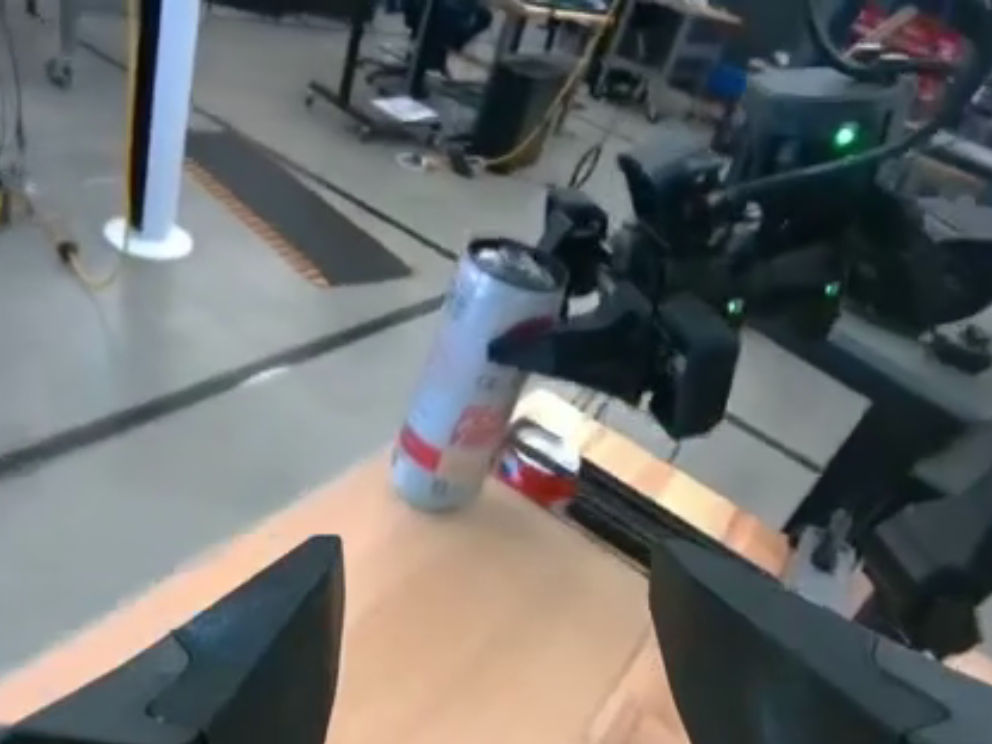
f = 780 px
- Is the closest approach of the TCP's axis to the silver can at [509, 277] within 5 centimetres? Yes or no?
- yes
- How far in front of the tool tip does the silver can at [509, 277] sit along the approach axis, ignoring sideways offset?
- It's 11.4 inches.
